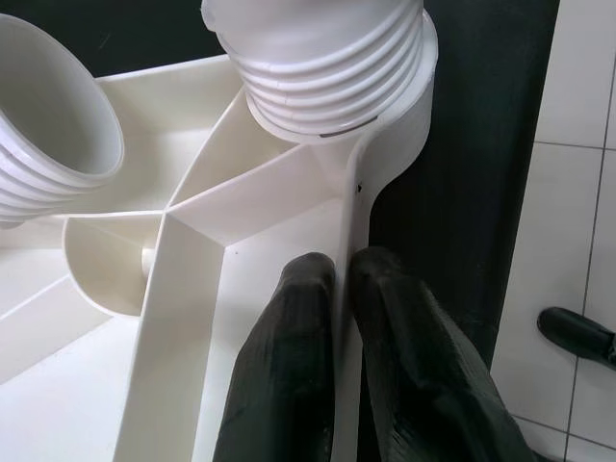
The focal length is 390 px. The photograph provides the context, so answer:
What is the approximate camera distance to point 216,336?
0.483 ft

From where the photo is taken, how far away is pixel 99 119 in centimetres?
15.4

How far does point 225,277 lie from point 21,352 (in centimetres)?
9.7

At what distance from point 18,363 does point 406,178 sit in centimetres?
18.1

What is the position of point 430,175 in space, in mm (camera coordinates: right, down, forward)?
(42, -19, 139)

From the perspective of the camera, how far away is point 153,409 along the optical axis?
0.406ft

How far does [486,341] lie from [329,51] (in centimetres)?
9.6

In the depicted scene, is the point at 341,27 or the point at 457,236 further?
the point at 457,236

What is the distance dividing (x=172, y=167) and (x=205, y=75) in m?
0.047

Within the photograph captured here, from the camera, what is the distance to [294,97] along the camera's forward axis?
10.5cm

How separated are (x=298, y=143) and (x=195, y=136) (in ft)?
0.242

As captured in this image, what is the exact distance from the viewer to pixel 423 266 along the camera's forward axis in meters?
0.130

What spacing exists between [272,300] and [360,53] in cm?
6.2

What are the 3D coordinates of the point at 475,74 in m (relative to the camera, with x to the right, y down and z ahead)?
(0.062, -0.060, 0.149)

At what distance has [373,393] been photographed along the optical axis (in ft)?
0.253

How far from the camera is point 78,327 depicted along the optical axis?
0.162 meters

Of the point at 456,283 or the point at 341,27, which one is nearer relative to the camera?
the point at 341,27

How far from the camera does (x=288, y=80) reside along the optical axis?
0.327 feet

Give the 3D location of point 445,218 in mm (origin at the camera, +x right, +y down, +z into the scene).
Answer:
(45, -4, 133)

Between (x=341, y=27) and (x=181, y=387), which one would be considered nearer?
(x=341, y=27)

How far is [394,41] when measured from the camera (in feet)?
0.303
